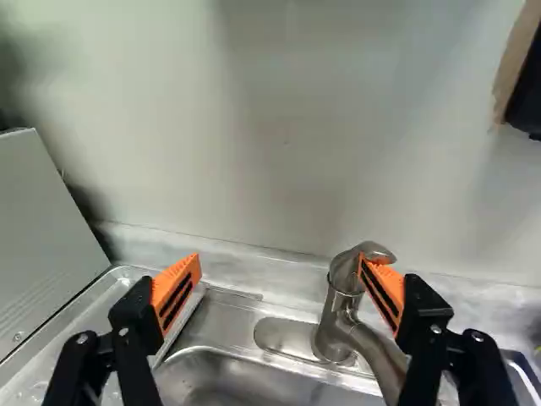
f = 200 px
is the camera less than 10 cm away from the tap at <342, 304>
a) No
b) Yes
a) No
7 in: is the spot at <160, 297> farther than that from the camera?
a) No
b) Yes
a) No
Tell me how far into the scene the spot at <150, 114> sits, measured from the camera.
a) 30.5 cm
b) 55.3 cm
a) 30.5 cm
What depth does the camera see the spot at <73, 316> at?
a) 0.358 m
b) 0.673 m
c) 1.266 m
a) 0.358 m
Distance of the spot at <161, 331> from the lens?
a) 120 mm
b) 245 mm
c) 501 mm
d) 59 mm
a) 120 mm
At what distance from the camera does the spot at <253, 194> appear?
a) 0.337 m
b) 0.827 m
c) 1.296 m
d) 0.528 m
a) 0.337 m
